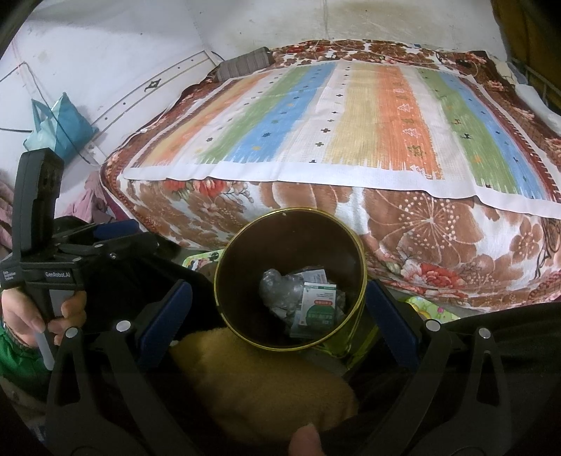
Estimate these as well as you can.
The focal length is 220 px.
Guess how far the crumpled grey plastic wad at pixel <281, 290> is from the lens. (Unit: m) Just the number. 0.451
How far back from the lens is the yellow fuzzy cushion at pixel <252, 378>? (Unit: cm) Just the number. 24.5
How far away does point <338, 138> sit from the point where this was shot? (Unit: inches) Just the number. 15.8
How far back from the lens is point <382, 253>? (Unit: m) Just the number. 0.354
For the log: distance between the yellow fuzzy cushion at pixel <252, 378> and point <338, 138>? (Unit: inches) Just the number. 17.7
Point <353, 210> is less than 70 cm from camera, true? Yep.
